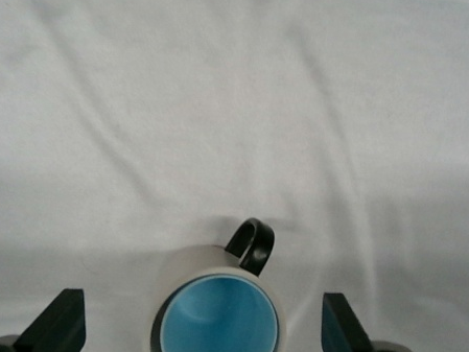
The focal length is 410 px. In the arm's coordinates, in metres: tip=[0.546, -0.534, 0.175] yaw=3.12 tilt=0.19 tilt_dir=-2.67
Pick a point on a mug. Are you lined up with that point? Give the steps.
Mug: at (213, 318)
Spot straight below the gripper: (183, 235)
Offset right in the image ≈ 0.020 m
Offset up in the image ≈ -0.060 m
Image right, in the arm's axes = (cos(yaw), sin(yaw)) = (cos(3.12), sin(3.12)) = (-1.000, 0.022)
Image up, in the arm's axes = (-sin(yaw), cos(yaw)) = (-0.022, -1.000)
Move = offset right * image right + offset up * image up = 0.020 * (-1.000, 0.022) + (-0.060) * (-0.022, -1.000) = (-0.019, 0.060) m
New position = tip + move = (0.546, -0.534) + (-0.019, 0.060) = (0.527, -0.474) m
Length of the move = sqrt((-0.019)^2 + 0.060^2) = 0.063 m
Lined up (within 0.02 m)? 0.063 >= 0.02, so no
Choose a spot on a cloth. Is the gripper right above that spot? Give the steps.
Cloth: at (130, 79)
Spot straight below the gripper: (183, 235)
Offset right in the image ≈ -0.040 m
Offset up in the image ≈ 0.126 m
Image right, in the arm's axes = (cos(yaw), sin(yaw)) = (cos(3.12), sin(3.12)) = (-1.000, 0.022)
Image up, in the arm's axes = (-sin(yaw), cos(yaw)) = (-0.022, -1.000)
Move = offset right * image right + offset up * image up = -0.040 * (-1.000, 0.022) + 0.126 * (-0.022, -1.000) = (0.037, -0.127) m
New position = tip + move = (0.546, -0.534) + (0.037, -0.127) = (0.583, -0.661) m
Length of the move = sqrt(0.037^2 + (-0.127)^2) = 0.132 m
Lined up (within 0.02 m)? 0.132 >= 0.02, so no
